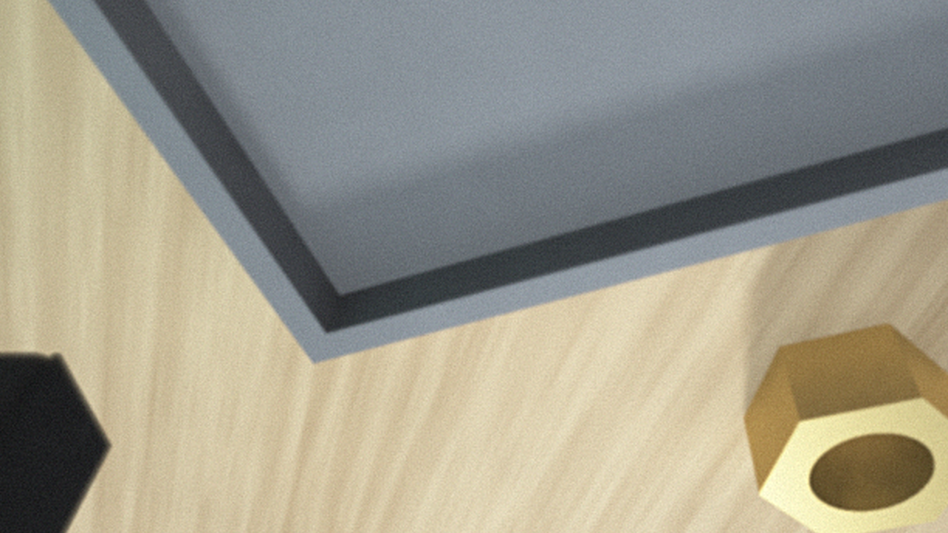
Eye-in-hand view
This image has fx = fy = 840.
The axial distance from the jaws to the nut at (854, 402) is 2 inches.
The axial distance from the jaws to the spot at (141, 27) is 2 inches.
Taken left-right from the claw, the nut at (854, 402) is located 2 inches right.
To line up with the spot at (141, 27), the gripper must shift left.
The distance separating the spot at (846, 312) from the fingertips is 4 inches.
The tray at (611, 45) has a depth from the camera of 5 inches.
